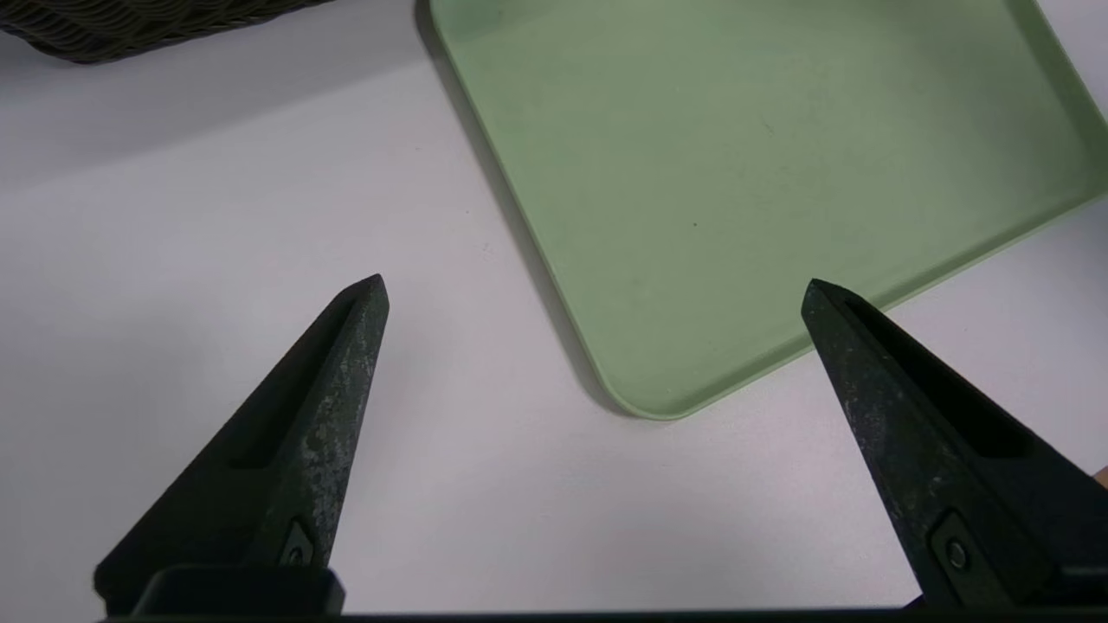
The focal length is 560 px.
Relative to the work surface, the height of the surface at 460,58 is 0 centimetres.
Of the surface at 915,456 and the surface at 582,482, the surface at 582,482 is lower.
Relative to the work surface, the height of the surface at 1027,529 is 21 centimetres.
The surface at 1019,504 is 21 centimetres above the work surface.
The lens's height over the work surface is 27 centimetres.
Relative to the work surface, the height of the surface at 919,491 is 20 centimetres.
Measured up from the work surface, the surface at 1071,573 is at 22 centimetres.
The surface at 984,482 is 21 centimetres above the work surface.
